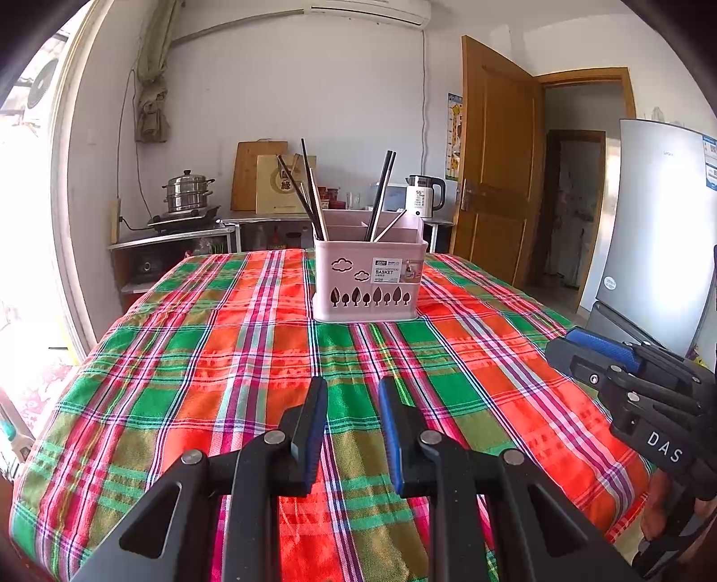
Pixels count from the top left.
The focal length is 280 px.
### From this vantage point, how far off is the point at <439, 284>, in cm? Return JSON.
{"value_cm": 53}

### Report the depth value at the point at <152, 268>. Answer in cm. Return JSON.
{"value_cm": 118}

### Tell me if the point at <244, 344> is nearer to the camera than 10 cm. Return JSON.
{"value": false}

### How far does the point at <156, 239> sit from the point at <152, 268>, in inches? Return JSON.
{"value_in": 10}

